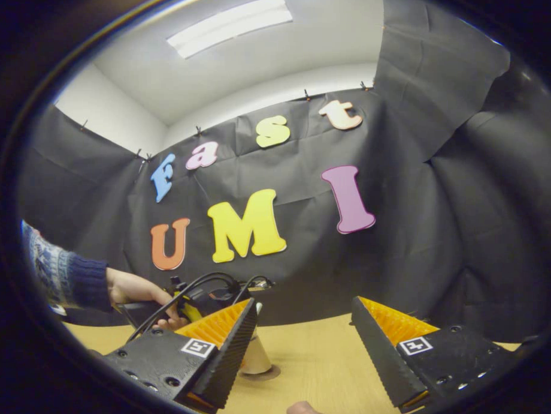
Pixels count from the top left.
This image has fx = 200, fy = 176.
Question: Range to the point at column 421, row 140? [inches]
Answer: approximately 21 in

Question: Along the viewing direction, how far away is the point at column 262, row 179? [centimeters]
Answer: approximately 89 cm

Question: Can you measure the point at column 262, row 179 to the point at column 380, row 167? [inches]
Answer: approximately 21 in

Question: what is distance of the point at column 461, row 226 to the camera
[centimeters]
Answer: approximately 40 cm

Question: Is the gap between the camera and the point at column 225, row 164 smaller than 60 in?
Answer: yes

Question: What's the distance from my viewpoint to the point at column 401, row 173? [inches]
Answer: approximately 24 in

